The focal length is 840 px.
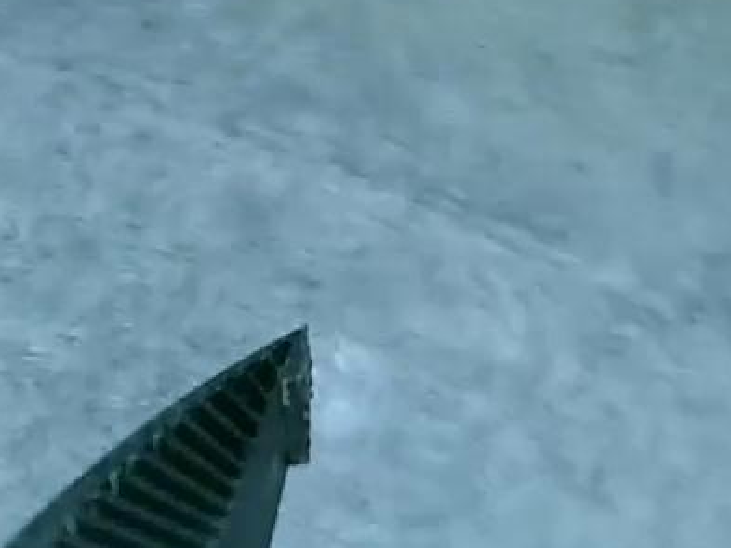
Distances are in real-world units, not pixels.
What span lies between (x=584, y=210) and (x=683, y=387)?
0.186ft

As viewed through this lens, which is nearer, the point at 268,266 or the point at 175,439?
the point at 175,439

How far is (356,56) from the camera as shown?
240 millimetres

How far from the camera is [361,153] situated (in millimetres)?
242

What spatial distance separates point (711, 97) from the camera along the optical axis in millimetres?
233

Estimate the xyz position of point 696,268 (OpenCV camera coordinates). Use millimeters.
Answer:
(92, -2, 236)

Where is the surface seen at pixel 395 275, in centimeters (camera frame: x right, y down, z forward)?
(0.9, 0.1, 24.3)

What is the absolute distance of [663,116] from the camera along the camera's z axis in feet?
0.769

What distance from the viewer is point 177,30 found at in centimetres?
24.4

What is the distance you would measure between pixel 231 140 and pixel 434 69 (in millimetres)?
62

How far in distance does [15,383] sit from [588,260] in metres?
0.174

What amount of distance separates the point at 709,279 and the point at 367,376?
0.100 meters

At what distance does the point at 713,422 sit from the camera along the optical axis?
0.239 meters

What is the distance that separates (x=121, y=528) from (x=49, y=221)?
0.594 feet

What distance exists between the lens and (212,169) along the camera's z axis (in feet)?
0.807

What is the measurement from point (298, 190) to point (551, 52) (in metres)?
0.082

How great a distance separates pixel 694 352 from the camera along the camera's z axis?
0.238m

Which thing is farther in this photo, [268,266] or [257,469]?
[268,266]

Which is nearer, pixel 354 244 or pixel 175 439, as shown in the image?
pixel 175 439

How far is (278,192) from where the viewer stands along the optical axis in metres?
0.245

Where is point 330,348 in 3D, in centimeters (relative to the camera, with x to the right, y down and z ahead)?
(-1.0, 2.2, 24.7)
